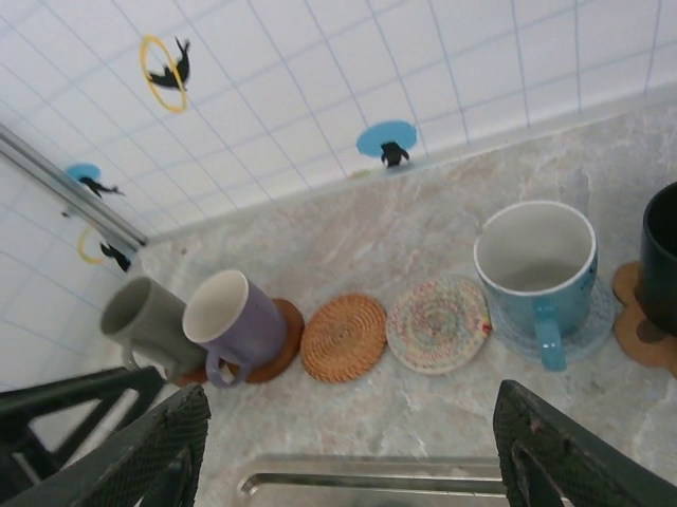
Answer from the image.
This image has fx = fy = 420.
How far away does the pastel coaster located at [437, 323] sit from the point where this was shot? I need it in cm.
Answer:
41.1 cm
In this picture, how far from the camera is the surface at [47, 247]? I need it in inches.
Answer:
28.1 in
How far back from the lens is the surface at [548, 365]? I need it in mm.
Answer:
273 mm
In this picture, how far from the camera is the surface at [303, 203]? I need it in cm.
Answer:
65.0 cm
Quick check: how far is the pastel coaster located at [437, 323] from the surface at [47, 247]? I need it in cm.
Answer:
68.5 cm
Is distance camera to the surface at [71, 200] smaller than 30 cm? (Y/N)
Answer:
N
